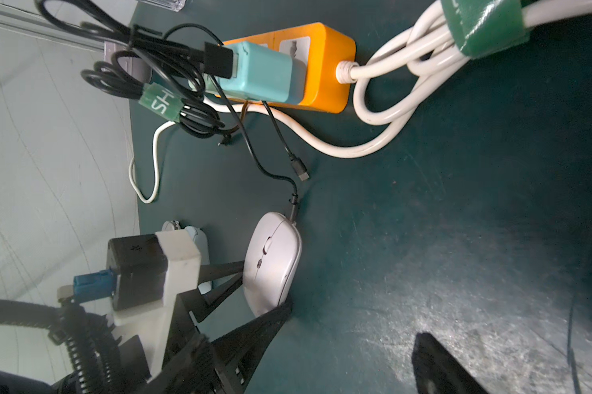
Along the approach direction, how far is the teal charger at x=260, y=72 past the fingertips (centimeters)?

About 11.2 centimeters along the axis.

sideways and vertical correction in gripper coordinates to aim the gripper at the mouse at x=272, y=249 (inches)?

The in-plane displacement from the gripper axis to the mouse at x=272, y=249 amounts to 1.3 inches to the left and 2.5 inches down.

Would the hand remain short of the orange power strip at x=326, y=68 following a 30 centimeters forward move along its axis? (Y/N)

N

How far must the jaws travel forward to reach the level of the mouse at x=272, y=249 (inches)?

5.5 inches more.

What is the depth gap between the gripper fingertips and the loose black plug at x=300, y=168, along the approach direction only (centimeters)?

Around 15.2 centimeters to go.

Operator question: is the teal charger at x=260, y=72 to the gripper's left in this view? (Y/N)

Y

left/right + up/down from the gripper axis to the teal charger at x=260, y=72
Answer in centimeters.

The sideways and vertical offset from the gripper's axis to the teal charger at x=260, y=72 is 2.9 centimeters to the left and 7.9 centimeters up.

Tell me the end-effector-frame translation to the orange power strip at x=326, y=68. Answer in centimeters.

It's 1.1 centimeters to the right, 8.0 centimeters up and 13.3 centimeters forward in the gripper's frame.

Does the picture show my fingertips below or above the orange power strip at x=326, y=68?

In the picture, the fingertips are below the orange power strip at x=326, y=68.

